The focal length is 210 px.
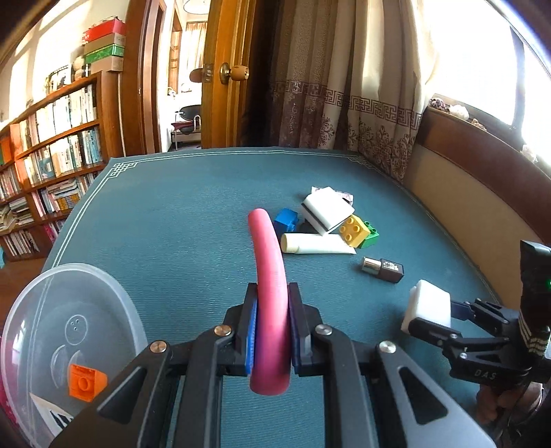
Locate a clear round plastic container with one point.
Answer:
(44,286)

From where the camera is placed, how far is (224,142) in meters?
0.656

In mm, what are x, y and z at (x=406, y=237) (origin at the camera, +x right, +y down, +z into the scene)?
(236, 4, 314)

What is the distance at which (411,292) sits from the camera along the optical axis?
188mm

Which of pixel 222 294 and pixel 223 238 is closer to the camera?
pixel 222 294

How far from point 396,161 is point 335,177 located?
8.79 inches

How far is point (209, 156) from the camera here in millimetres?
467

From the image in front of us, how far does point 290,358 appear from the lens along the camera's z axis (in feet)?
0.268

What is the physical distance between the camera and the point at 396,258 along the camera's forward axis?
27.1 centimetres

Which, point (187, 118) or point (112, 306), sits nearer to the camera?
point (112, 306)

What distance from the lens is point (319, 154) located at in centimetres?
56.2

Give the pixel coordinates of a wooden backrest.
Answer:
(479, 154)

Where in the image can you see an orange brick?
(86,382)

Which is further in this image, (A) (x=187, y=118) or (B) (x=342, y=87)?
(A) (x=187, y=118)

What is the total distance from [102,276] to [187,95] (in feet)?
14.200

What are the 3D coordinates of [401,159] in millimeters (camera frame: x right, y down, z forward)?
(353, -207, 470)

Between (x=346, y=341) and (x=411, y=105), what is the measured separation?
1.889 feet

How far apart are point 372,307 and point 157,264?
0.252 metres

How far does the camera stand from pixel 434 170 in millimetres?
398

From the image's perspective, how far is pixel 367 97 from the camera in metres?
0.509
